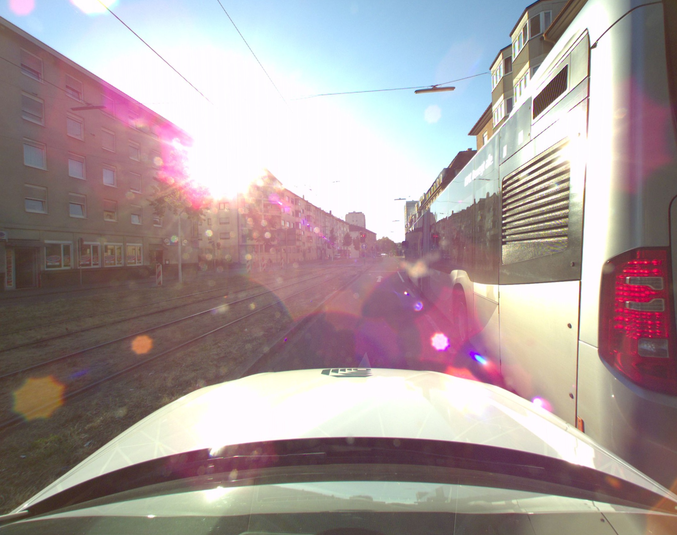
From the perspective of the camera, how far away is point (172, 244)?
3039 cm

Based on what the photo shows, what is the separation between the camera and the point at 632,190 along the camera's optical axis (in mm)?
1471

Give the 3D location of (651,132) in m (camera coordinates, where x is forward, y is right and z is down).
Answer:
(1.44, 1.53, -0.65)

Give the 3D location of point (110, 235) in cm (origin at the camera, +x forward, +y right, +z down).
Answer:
(2362, -1760, -251)

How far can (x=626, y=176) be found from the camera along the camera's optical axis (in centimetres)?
145

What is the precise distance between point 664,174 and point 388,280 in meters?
16.3

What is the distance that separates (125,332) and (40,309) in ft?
17.9

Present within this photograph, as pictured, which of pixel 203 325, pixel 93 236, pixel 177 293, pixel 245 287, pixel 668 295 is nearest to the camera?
pixel 668 295

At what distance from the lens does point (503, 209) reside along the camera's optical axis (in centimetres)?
294

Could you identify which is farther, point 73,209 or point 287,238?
point 287,238

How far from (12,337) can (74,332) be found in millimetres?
1133

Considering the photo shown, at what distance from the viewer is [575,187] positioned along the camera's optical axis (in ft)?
5.77

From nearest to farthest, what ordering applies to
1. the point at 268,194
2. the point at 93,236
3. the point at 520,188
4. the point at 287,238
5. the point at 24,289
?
the point at 520,188, the point at 24,289, the point at 93,236, the point at 287,238, the point at 268,194

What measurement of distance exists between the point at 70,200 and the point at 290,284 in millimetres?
17314

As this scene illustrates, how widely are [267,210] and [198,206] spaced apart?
41.6m

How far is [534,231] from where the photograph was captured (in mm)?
2325

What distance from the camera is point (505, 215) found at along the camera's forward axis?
9.44 ft

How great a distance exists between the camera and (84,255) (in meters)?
21.7

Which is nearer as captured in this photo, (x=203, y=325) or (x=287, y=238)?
(x=203, y=325)

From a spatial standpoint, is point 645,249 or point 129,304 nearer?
point 645,249

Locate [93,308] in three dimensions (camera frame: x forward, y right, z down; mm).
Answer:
(9419, -7440, 1217)

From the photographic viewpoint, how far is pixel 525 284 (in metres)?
2.40

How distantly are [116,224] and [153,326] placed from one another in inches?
880
